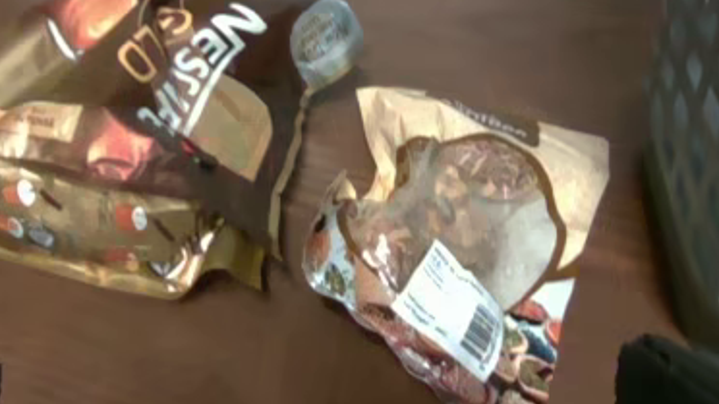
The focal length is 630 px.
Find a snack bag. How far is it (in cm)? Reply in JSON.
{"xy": [441, 254], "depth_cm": 27.6}
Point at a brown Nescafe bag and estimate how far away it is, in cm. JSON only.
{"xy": [84, 151], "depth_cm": 27.0}
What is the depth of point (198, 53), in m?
0.34
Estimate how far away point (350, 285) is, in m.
0.26
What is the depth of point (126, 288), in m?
0.30
